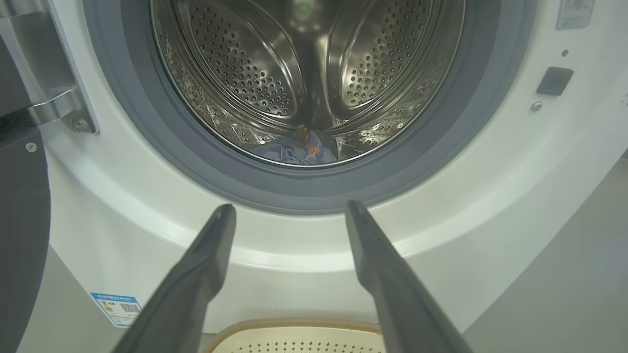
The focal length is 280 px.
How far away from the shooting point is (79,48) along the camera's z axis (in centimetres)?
18.3

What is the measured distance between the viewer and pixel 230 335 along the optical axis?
1.167 feet

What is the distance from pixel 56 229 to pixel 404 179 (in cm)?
37.7

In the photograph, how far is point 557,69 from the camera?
0.21 metres

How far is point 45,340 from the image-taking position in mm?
421

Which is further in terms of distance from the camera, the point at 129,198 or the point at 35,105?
the point at 129,198

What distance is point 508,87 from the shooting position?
0.22m

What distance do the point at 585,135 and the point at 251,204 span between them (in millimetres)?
308

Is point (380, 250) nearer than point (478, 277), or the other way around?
point (380, 250)

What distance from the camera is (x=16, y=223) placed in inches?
7.12

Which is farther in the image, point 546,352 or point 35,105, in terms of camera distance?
point 546,352

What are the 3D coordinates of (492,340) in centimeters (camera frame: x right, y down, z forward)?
(31.7, 29.2, 51.4)

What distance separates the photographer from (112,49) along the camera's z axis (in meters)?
0.19

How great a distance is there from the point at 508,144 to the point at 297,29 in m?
0.37

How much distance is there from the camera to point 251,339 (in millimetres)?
381

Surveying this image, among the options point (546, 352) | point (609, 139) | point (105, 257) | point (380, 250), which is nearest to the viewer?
point (380, 250)

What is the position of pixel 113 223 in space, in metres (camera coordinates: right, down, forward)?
(-0.212, 0.051, 0.283)

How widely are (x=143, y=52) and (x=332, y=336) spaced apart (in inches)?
16.01

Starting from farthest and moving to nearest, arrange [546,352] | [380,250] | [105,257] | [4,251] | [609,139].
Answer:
[546,352] > [105,257] > [609,139] > [4,251] > [380,250]

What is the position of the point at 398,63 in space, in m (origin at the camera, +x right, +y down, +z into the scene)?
(0.155, -0.208, 0.509)

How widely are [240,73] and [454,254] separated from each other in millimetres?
445

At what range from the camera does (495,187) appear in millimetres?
281

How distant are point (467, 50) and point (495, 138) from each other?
0.274 ft
